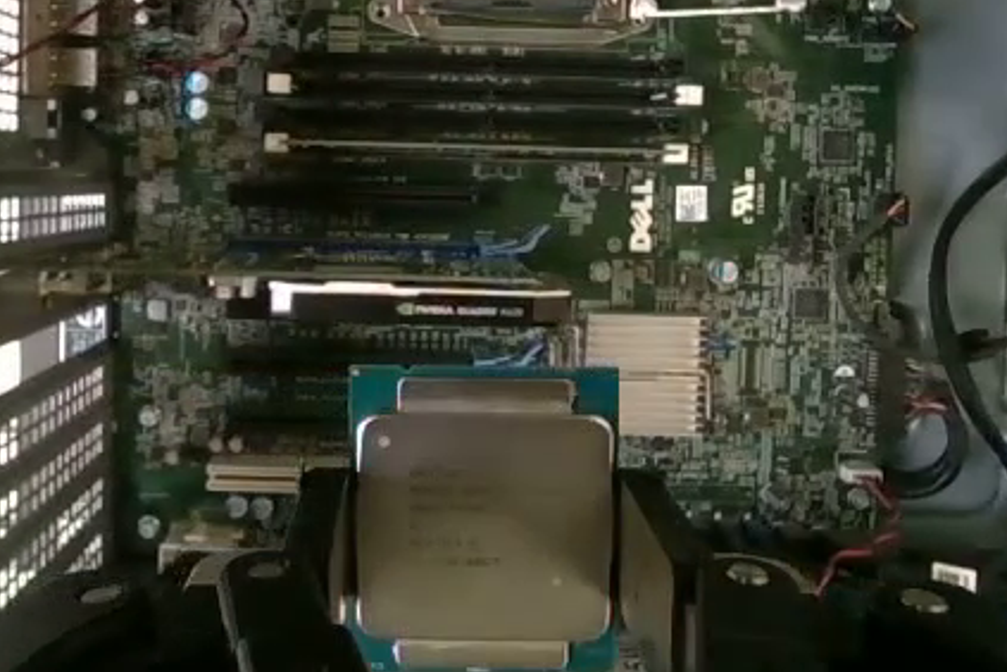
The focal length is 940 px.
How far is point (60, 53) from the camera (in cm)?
32.6
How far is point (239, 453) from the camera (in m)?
0.34
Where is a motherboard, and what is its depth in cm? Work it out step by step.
Location: (501, 48)
Opposite edges: (89, 117), (891, 117)
Span in pixels = 891 - 89 = 802 px
Actual span ≈ 29.4 cm
Depth = focal length × actual span / span in pixels = 940 × 29.4 / 802 = 34.5 cm
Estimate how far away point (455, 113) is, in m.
0.34
